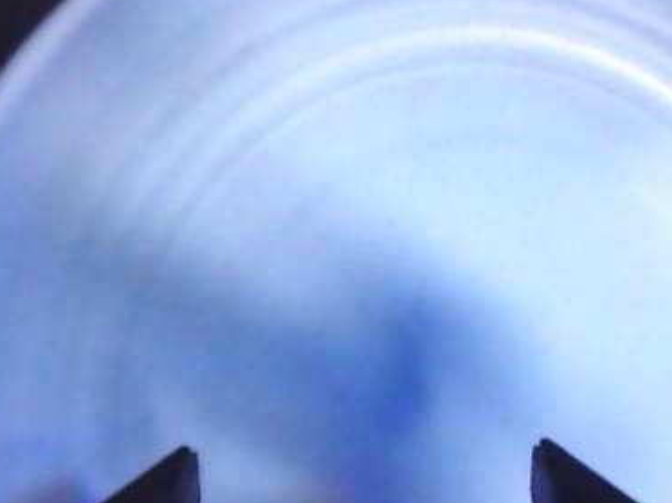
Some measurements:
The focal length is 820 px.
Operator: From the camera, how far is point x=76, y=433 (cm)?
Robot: Around 15 cm.
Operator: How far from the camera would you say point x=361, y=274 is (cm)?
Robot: Around 17 cm.
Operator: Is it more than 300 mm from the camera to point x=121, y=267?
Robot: No.
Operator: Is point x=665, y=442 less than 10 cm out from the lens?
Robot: No.
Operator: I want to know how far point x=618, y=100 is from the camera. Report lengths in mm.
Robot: Around 169 mm.
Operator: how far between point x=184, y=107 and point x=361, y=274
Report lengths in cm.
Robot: Around 5 cm.
